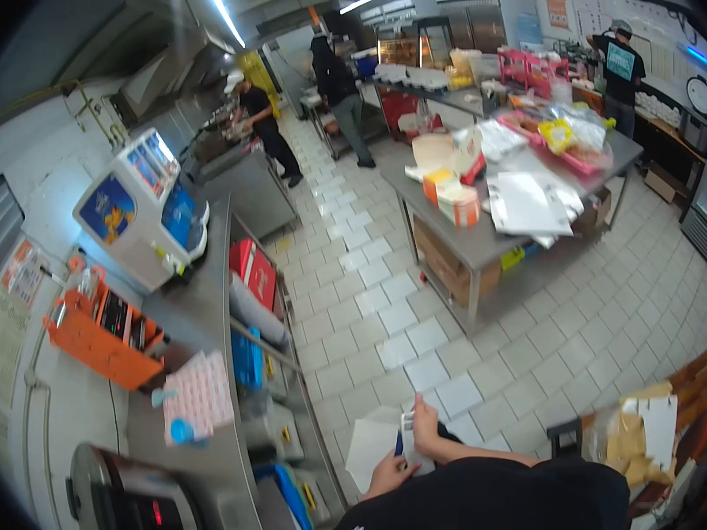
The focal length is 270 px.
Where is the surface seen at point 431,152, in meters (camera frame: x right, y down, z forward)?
(0.316, -0.457, 1.006)

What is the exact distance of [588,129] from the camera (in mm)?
762

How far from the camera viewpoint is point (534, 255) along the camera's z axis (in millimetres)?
1329

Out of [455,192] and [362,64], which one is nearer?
[455,192]

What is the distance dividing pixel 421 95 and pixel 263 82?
5535 mm

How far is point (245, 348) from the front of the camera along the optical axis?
123.0 centimetres

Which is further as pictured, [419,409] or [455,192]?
[455,192]

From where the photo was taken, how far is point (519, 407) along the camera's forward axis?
0.99 metres

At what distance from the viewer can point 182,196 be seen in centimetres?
130.8

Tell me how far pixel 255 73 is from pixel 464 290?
6.96 m

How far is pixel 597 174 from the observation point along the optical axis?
0.74 m

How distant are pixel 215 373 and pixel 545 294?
1.65 m

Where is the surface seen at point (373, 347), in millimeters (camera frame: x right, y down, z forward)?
(114, 484, 1535)

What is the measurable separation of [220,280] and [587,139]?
5.987 feet

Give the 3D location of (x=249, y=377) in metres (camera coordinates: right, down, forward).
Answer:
(-0.496, 0.528, 1.139)

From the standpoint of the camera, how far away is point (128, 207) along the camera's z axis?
809mm

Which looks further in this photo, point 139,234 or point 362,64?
point 362,64

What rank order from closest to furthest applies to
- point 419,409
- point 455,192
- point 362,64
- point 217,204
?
1. point 419,409
2. point 455,192
3. point 217,204
4. point 362,64

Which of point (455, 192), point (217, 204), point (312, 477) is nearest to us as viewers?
point (455, 192)

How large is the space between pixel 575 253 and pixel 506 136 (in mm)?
903

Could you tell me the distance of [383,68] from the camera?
6.922 ft

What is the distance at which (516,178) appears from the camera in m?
0.87

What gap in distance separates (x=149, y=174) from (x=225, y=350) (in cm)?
81.0
